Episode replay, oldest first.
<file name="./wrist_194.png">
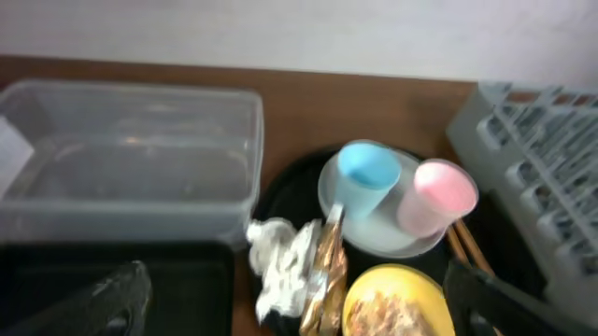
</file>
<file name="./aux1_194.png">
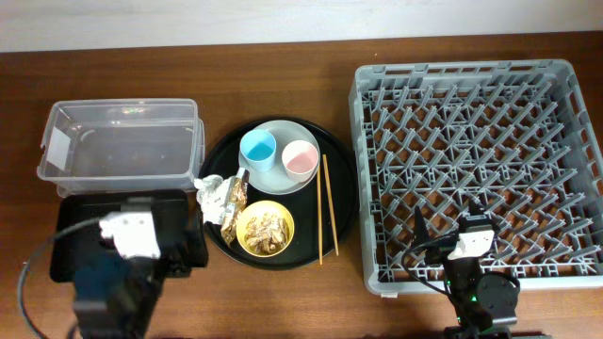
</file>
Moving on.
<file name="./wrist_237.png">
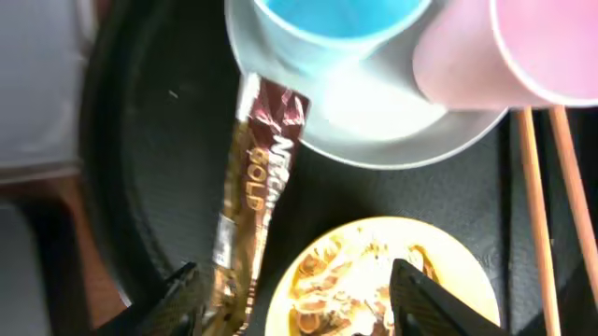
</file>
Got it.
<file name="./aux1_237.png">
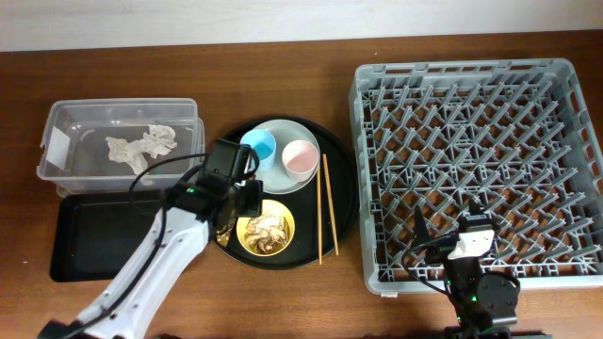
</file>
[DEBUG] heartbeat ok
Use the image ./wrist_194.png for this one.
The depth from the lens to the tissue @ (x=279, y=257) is 0.328 metres.
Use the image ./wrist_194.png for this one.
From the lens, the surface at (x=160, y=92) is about 0.405 metres away.
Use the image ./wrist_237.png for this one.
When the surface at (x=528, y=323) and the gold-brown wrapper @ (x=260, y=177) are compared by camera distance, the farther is the surface at (x=528, y=323).
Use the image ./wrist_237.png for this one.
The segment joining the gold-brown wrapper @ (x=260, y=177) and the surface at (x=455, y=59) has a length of 0.107 metres.
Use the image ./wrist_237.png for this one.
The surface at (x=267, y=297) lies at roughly 0.194 metres from the camera.
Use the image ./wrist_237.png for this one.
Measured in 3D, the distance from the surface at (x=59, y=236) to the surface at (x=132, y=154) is 0.069 metres.
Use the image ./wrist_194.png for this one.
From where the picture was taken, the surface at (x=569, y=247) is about 0.345 metres away.
